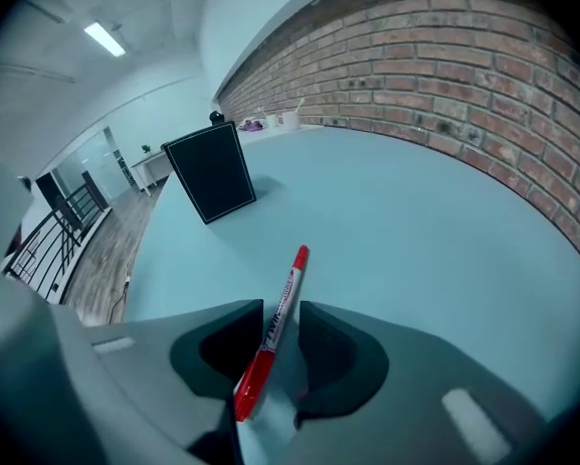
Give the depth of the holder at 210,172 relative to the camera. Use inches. 6.9in
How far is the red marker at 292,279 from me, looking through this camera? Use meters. 0.125m
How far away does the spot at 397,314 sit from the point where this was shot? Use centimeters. 9.6cm
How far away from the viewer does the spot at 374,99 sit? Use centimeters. 42.0cm
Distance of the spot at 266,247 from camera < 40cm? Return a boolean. true
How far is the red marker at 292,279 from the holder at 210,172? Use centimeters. 16.4cm
